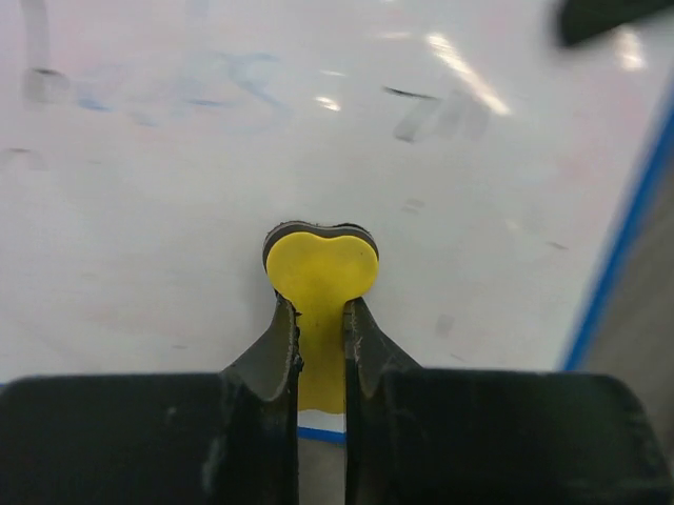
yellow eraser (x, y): [321, 263]
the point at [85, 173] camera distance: 151 millimeters
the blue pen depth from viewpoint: not visible
